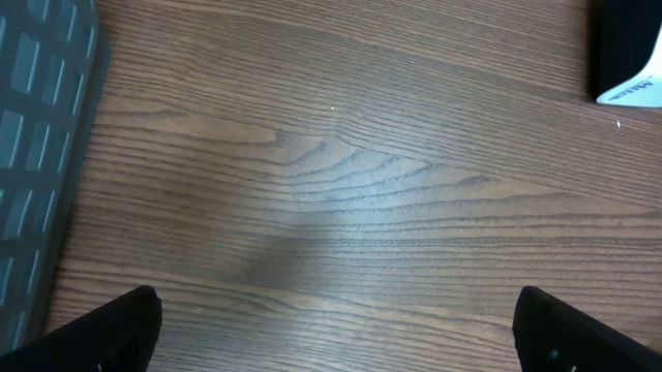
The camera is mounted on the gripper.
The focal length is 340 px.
Q1. What horizontal-and-vertical displacement aligns the gripper with the white barcode scanner at (x=631, y=27)? Roughly is fine. Use a full sentence.
A1. Move 0.24 meters to the right and 0.07 meters up to align with the white barcode scanner at (x=631, y=27).

Q2. How far away from the viewer does the white barcode scanner at (x=631, y=27) sit? Roughly is fine. Tell me briefly.
A2. Depth: 0.27 meters.

